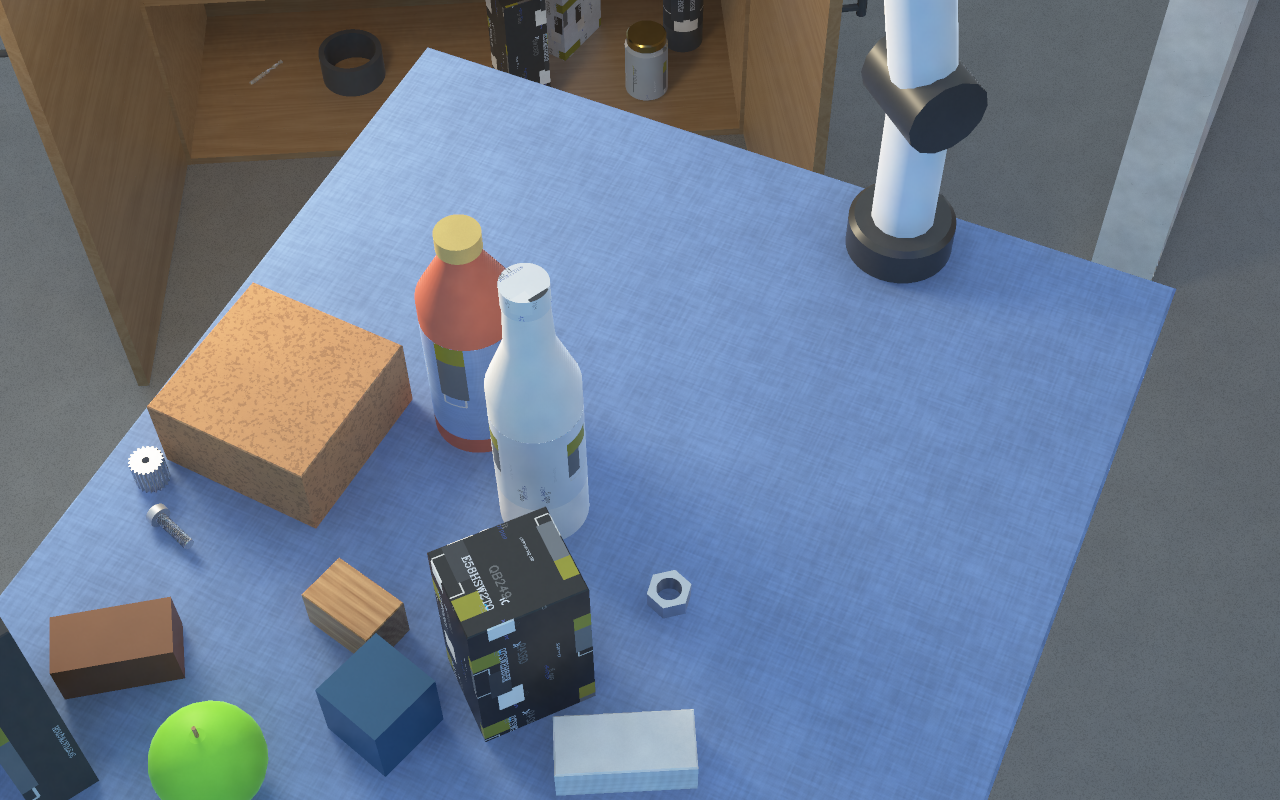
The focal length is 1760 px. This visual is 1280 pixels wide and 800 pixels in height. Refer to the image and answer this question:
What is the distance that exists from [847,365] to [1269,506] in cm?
112.3

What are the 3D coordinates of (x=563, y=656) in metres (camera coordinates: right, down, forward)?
(-0.045, 0.152, 1.041)

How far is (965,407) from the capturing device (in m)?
1.23

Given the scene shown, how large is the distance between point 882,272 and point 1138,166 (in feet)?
3.42

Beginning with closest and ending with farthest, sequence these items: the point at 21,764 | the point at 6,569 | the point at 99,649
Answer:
the point at 21,764 < the point at 99,649 < the point at 6,569

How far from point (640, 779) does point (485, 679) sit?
0.11 m

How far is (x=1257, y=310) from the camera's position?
2.36 meters

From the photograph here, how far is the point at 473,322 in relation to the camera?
1.10m

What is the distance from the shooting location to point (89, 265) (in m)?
2.42

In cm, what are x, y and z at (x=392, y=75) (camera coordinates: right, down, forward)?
(-36.9, -48.4, 262.4)

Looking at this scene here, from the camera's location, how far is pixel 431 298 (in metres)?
1.10

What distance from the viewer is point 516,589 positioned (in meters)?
0.99

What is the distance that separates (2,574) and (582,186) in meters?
1.12

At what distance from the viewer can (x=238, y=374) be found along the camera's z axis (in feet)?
3.85

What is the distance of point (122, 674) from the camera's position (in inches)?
42.96

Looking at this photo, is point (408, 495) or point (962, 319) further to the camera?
point (962, 319)

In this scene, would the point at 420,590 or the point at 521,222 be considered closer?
the point at 420,590
